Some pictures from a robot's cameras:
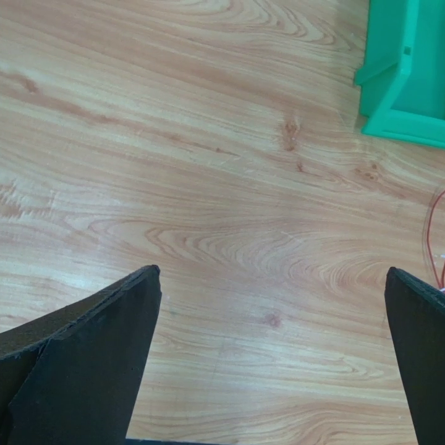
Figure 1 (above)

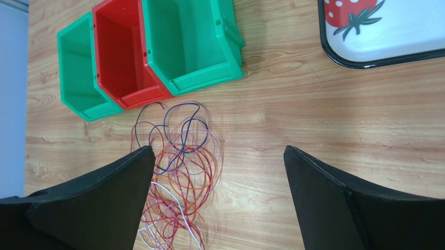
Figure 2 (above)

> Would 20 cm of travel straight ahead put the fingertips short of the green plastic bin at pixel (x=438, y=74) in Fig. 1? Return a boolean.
true
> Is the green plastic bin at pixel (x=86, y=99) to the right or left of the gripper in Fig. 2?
left
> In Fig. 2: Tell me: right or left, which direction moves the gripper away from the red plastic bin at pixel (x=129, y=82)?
right
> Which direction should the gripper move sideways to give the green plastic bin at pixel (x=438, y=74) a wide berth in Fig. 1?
left
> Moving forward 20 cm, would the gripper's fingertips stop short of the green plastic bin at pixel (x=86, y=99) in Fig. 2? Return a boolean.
true
